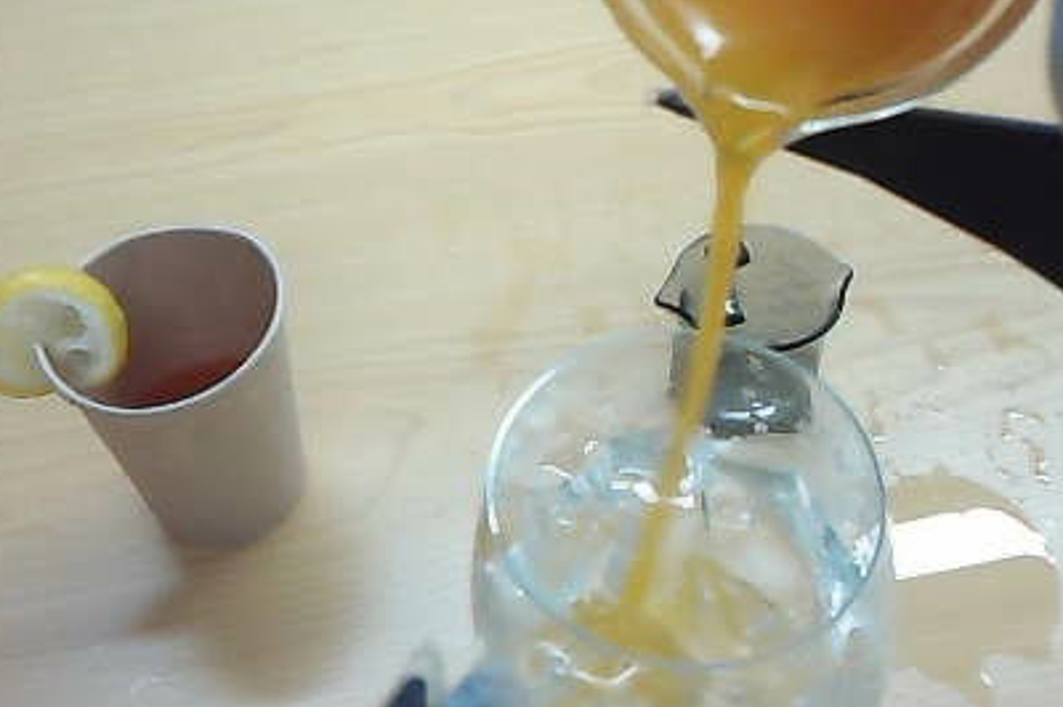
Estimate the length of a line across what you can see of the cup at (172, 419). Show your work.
Real size ≈ 10.8 cm
Edge pixels: (151, 228), (186, 543)
Size in the image = √((186 - 151)² + (543 - 228)²) = 317 px
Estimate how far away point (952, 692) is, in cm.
37.4
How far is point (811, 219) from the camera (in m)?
0.521
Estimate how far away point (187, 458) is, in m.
0.368
